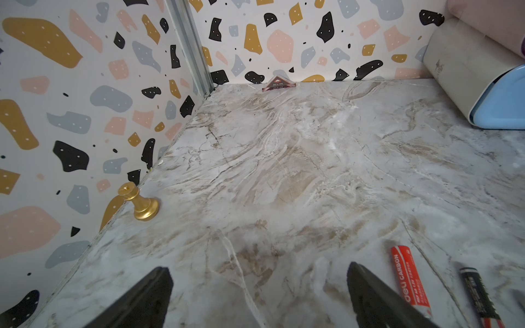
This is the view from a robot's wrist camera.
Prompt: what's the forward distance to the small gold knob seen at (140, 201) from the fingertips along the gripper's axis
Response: 11.7 cm

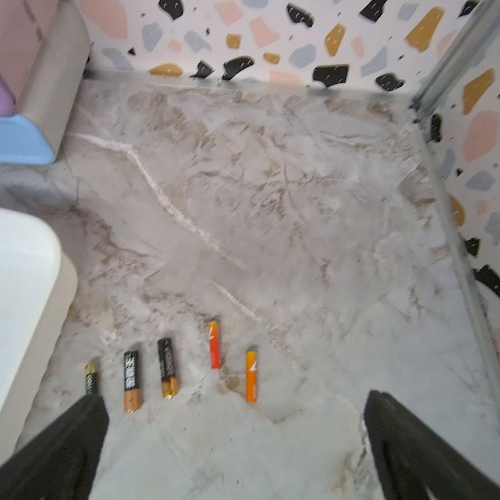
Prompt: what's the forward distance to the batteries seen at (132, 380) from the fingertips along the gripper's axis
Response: 11.7 cm

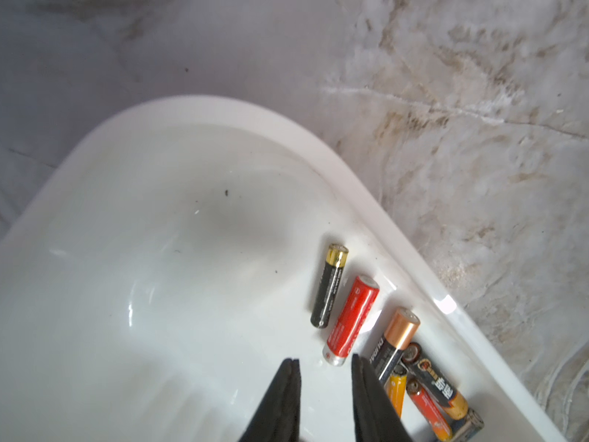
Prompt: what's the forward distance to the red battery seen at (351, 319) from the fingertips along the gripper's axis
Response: 3.8 cm

